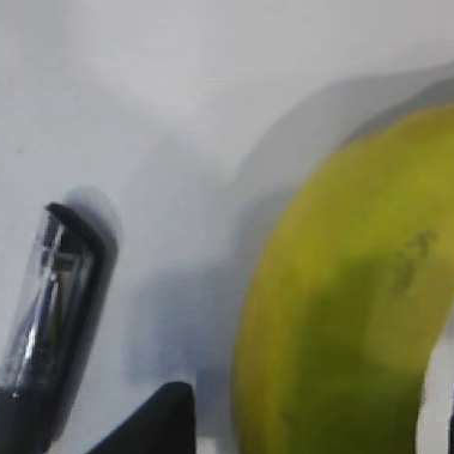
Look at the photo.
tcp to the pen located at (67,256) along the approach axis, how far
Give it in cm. 0.7 cm
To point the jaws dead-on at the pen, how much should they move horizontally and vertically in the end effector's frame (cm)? left by 5.0 cm, up by 3.3 cm
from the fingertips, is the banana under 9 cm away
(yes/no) yes
